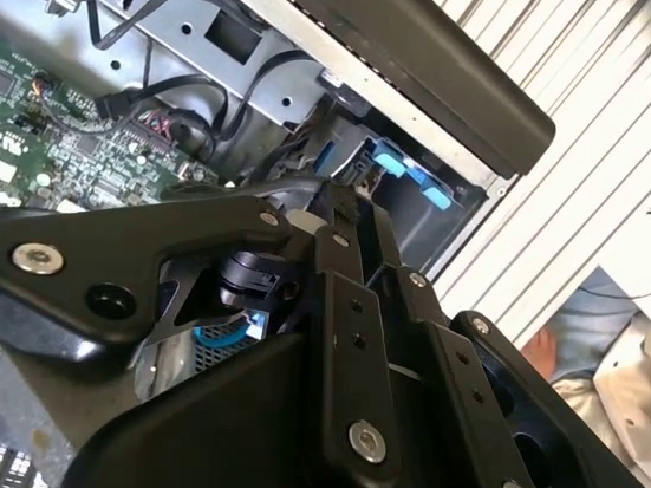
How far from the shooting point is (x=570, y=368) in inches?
30.47

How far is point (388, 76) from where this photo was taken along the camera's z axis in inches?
7.57

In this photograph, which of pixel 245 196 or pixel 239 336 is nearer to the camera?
pixel 245 196

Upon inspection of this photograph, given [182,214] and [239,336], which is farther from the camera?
[239,336]

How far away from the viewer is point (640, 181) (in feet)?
1.488

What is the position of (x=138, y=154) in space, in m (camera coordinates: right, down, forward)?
(-0.130, -0.062, 0.324)

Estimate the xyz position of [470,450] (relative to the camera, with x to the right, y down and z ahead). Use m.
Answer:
(0.022, 0.032, 0.071)

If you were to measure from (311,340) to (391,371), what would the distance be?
1.9 centimetres

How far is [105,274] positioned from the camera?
0.234 feet

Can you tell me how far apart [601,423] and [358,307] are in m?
0.782

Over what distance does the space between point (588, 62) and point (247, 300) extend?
1.337 feet

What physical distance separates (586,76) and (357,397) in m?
0.423

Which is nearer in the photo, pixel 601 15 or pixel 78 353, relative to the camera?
pixel 78 353

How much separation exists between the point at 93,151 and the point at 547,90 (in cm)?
36.1

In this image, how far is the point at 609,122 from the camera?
1.367 feet

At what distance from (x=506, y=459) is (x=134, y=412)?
0.056 metres

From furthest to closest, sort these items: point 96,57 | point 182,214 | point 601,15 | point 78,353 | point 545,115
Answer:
point 601,15 → point 96,57 → point 545,115 → point 182,214 → point 78,353

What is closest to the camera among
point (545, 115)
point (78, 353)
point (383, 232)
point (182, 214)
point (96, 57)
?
point (78, 353)

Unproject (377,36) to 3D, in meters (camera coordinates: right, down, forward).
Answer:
(0.021, -0.083, 0.184)

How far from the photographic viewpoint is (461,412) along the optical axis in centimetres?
7.8

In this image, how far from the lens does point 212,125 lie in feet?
1.105

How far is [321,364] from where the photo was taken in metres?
0.075

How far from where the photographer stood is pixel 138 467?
5.5 centimetres
